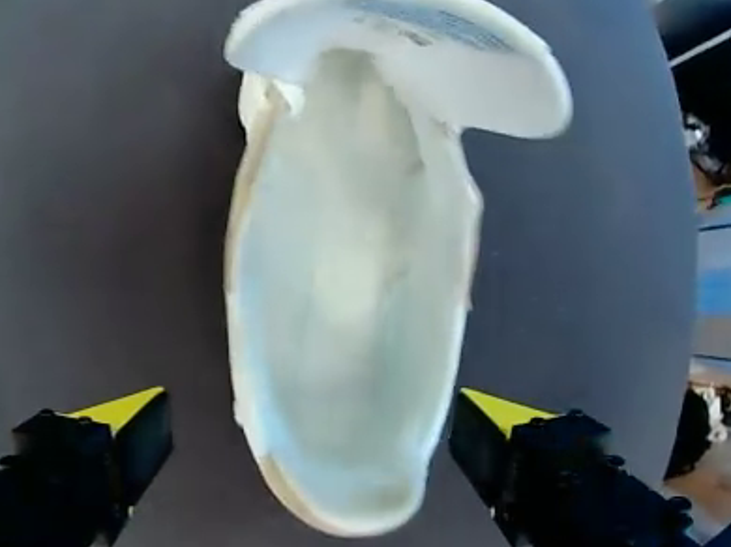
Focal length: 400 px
Is the surface at (638, 171) farther from the camera than the surface at (109, 293)? (Y/N) -> Y.
Has the surface at (233, 426) got more than 0.5 meters of space between it and the camera? (Y/N) -> N.
Give the depth of the surface at (244, 456) relative to the camera. Report lengths in meters. Round it. Just the number. -> 0.21
